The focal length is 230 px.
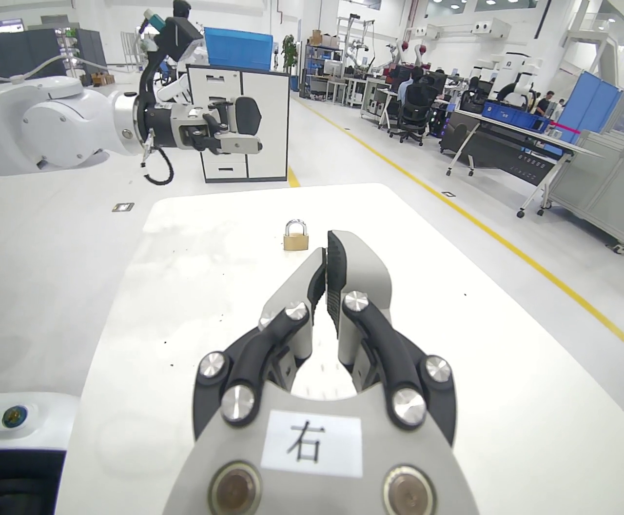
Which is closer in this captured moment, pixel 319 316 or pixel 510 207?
pixel 319 316

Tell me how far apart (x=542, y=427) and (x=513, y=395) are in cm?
3.9

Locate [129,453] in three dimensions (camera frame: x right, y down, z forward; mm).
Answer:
(-171, 193, 184)

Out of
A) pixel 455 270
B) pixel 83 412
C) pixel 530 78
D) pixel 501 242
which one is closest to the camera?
pixel 83 412

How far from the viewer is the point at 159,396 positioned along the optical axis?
225mm

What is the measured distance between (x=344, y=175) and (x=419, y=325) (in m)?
2.41

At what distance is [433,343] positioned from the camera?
298 millimetres

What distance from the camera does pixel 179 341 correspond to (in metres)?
0.28

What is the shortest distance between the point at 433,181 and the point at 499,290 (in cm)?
258.4

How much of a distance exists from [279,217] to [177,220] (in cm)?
21.7

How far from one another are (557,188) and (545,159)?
35.5cm

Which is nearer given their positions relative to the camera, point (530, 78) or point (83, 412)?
point (83, 412)

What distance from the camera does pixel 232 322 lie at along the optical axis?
30.2 centimetres

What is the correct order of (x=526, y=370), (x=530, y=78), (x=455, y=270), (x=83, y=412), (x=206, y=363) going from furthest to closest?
(x=530, y=78), (x=455, y=270), (x=526, y=370), (x=83, y=412), (x=206, y=363)

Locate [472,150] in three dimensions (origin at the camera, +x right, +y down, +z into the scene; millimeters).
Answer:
(1765, -1034, 2629)

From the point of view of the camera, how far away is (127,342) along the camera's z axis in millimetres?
269

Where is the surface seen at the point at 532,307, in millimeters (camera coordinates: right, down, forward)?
(1234, 384, 1290)

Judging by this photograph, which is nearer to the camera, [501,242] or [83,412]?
[83,412]

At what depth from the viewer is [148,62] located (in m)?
0.26

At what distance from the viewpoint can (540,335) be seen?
311 mm

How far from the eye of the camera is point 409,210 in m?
0.57

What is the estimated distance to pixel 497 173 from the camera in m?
2.98

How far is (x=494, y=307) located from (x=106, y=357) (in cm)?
53.0
